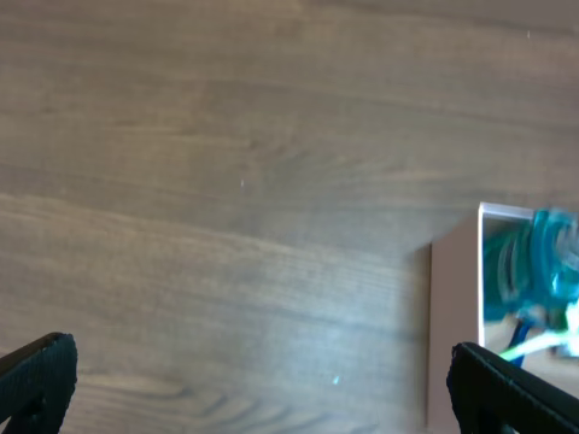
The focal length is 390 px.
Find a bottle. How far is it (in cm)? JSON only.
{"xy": [539, 253], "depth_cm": 28.9}
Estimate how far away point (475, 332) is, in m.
0.300
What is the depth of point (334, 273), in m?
0.416
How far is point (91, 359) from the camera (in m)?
0.385
